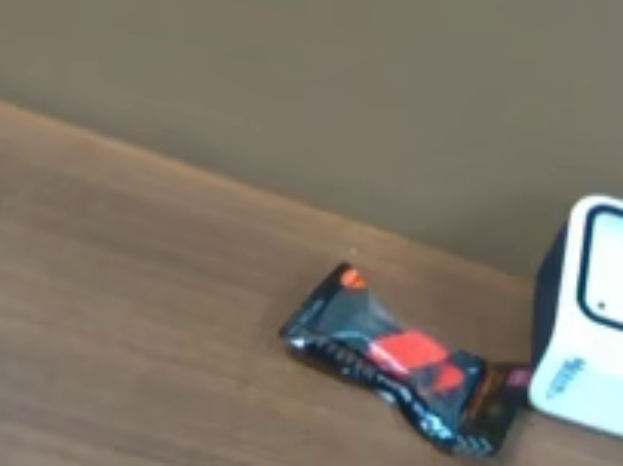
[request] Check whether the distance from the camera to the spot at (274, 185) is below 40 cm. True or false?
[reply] false
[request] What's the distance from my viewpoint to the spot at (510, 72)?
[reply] approx. 61.8 cm
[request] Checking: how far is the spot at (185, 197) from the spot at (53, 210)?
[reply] approx. 8.8 cm
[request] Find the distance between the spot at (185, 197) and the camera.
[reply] approx. 66.2 cm
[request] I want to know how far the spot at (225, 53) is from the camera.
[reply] approx. 64.8 cm
